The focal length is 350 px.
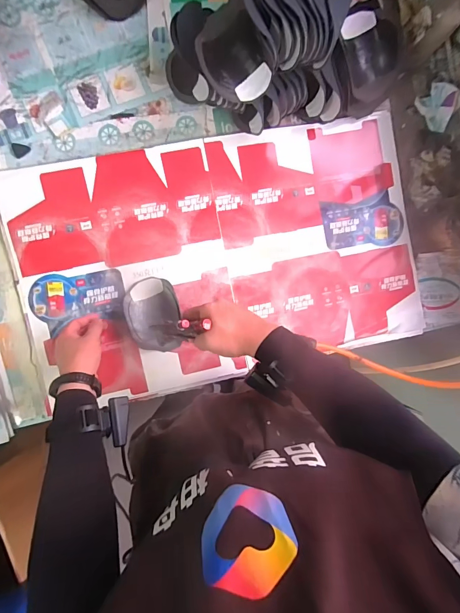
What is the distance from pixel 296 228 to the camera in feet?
2.415

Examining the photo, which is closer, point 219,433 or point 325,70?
point 219,433

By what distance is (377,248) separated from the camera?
0.769 metres

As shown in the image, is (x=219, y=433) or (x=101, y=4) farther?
(x=101, y=4)

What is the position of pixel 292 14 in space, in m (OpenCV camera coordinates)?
(0.095, -0.447, 0.548)

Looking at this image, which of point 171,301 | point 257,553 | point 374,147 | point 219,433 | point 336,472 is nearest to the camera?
point 257,553

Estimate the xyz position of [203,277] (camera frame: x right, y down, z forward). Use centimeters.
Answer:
(-5.3, -5.9, 70.6)

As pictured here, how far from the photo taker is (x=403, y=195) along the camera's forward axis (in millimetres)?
777

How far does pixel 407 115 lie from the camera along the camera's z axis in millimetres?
784

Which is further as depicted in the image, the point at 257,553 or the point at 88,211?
the point at 88,211

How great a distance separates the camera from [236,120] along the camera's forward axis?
2.346ft

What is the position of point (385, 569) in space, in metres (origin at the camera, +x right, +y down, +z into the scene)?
(0.106, 0.179, 0.239)

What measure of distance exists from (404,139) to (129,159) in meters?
0.590

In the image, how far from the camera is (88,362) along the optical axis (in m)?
0.531

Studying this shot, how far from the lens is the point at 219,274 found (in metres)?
0.711

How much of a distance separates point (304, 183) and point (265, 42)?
0.260m

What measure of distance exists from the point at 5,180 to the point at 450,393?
45.82 inches

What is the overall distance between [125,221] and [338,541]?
613mm

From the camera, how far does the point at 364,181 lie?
762 mm

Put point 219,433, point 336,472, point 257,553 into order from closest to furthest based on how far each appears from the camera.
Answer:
point 257,553 → point 336,472 → point 219,433

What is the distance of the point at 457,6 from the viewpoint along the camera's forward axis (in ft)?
2.069

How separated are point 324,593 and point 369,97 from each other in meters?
0.795

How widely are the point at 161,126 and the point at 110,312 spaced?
38.2cm
